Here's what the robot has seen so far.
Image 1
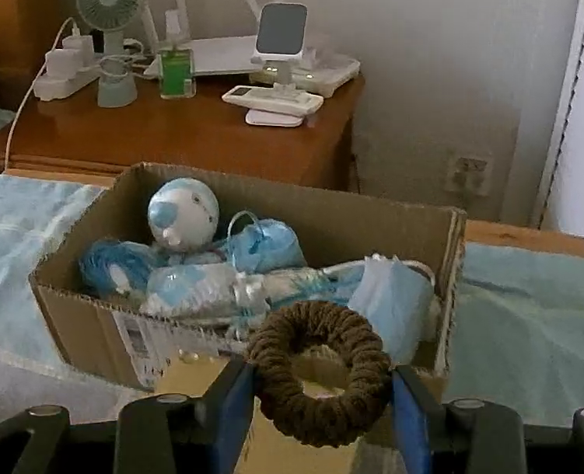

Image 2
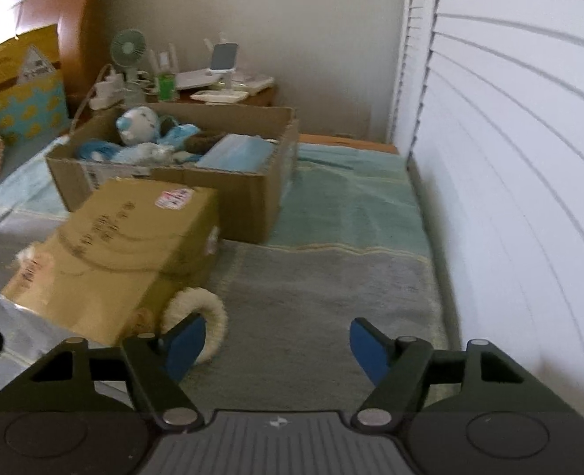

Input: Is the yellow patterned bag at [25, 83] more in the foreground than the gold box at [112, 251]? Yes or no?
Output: no
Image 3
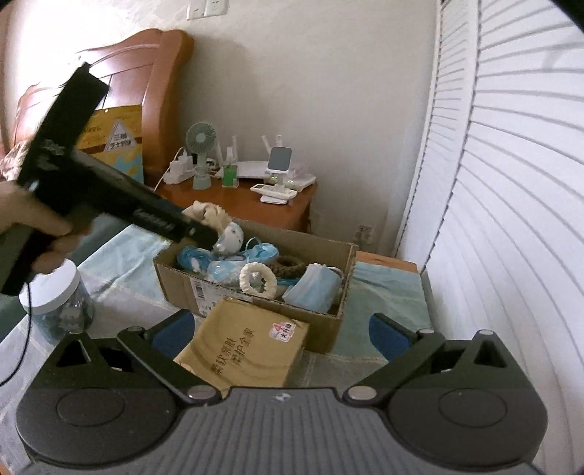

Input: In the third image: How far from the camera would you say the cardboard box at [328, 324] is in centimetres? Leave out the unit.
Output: 25.7
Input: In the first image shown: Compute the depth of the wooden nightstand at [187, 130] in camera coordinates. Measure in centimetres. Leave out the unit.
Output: 74.3
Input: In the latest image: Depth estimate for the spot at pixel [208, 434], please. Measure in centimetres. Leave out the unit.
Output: 4.1
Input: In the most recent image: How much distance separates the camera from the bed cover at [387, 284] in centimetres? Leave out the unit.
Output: 39.2
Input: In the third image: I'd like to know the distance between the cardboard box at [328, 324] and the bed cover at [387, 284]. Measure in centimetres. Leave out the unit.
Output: 17.8
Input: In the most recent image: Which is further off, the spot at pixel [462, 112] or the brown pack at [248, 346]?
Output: spot at pixel [462, 112]
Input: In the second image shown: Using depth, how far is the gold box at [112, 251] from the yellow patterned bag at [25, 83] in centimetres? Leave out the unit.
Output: 86.7
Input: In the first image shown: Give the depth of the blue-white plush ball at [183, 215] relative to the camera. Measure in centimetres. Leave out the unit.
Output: 35.4
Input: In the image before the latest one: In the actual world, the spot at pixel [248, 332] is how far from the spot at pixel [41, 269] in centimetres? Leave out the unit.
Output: 13.3
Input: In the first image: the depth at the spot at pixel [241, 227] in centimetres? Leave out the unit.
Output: 39.2
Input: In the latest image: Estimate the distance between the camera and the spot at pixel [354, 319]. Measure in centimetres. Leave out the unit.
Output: 33.0
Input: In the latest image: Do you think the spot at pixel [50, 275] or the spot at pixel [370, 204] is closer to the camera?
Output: spot at pixel [50, 275]
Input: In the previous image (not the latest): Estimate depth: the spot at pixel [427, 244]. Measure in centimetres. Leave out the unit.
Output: 26.7
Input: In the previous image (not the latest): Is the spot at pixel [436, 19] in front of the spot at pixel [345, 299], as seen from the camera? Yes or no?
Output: no
